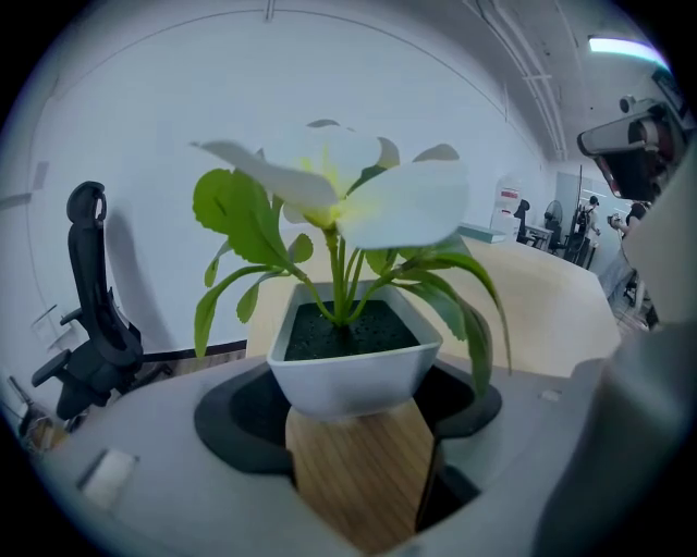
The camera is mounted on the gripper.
Input: If I'm looking through this camera, how far away is the spot at column 210, row 356 (cm)? Return JSON.
Output: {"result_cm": 86.6}
Input: Is the spot at column 224, row 270 more in the foreground than the spot at column 456, row 140? Return JSON.
Output: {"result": true}
Input: What's the depth of the spot at column 219, row 358 in this frame (cm)? Return JSON.
Output: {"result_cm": 85.6}
Input: In this photo, does the spot at column 235, row 351 lie less than 200 cm from the point the shot was taken from? Return JSON.
Output: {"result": true}
Input: So how far away from us is the spot at column 197, row 249 in this picture (cm)? Return JSON.
Output: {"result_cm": 62.1}
